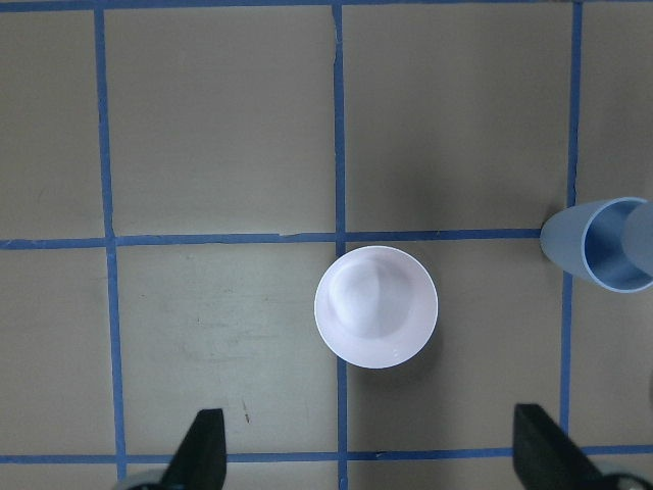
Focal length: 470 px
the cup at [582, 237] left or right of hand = right
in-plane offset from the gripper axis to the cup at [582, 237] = right by 7.6 inches; up by 1.5 inches
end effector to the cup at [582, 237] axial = 9.3 inches
